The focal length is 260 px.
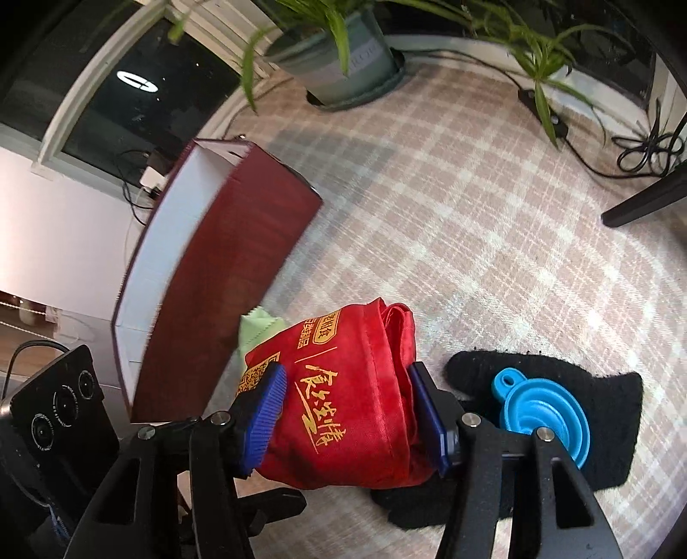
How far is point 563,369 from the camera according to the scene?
11.7 centimetres

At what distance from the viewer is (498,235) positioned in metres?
0.168

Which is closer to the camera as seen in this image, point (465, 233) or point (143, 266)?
point (465, 233)

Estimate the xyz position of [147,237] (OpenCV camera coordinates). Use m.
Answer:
(-0.269, -0.084, 0.282)

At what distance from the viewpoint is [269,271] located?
0.817 feet

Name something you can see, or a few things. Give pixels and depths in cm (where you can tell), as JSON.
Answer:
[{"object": "mat", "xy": [429, 192], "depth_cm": 20.1}, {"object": "black cloth", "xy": [601, 412]}, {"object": "red bag", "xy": [344, 409], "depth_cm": 10.1}, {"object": "box", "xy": [223, 267], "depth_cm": 20.8}, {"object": "blue funnel", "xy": [546, 412], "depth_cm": 11.0}, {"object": "plant pot", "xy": [375, 64]}]

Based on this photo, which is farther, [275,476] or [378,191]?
[378,191]

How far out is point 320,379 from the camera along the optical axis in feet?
0.366

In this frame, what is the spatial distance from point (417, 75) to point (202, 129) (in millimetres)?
490

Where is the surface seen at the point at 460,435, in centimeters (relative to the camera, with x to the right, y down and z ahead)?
(3.6, 4.2, 6.9)

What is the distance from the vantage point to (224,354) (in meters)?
0.261

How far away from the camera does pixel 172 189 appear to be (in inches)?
10.86

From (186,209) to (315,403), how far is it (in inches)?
13.23

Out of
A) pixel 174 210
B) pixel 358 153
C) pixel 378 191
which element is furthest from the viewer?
pixel 174 210

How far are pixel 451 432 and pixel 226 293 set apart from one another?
0.215 metres

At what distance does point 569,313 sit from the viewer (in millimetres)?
132

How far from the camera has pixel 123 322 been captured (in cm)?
30.2

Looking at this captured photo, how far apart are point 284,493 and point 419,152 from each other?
268mm
